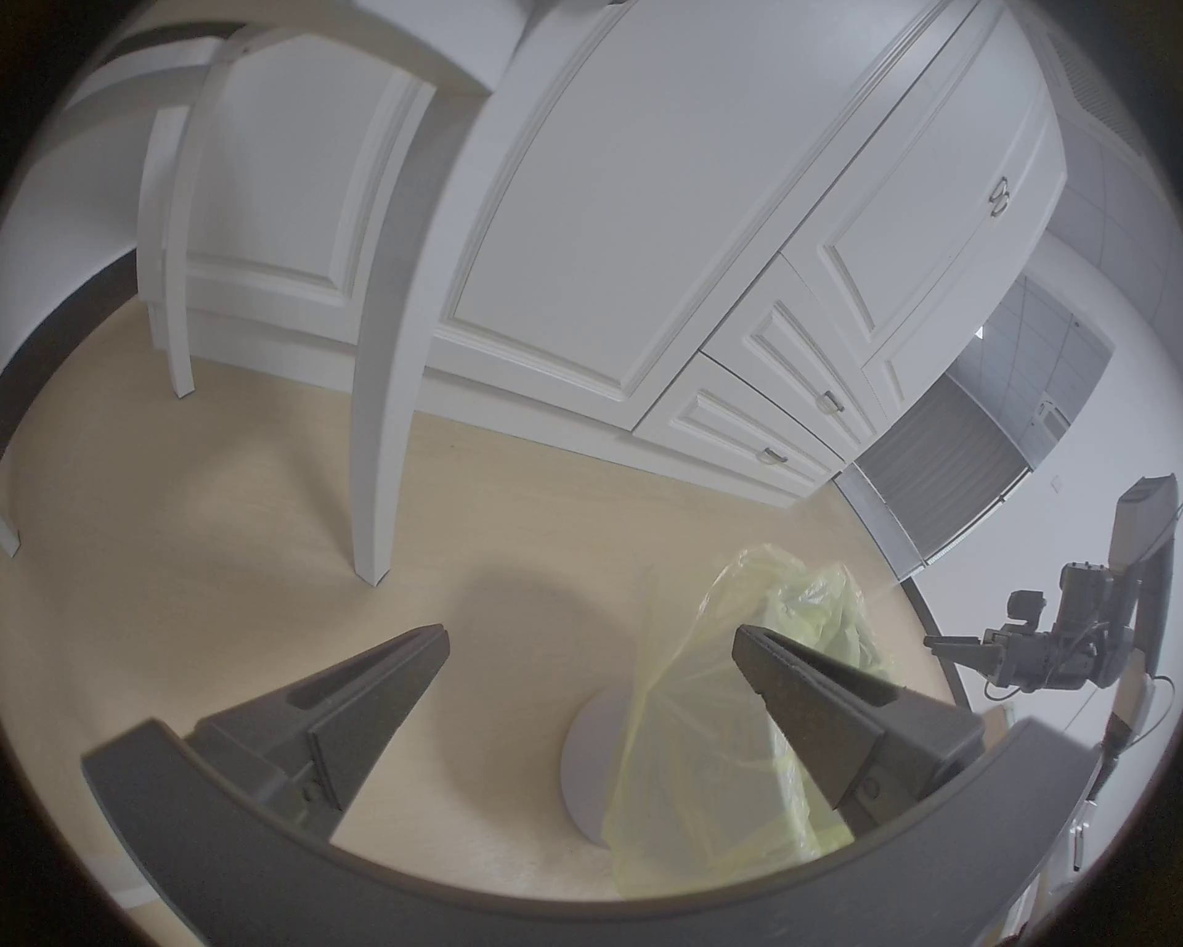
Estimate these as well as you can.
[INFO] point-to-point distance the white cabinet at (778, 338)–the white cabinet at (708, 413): 177 mm
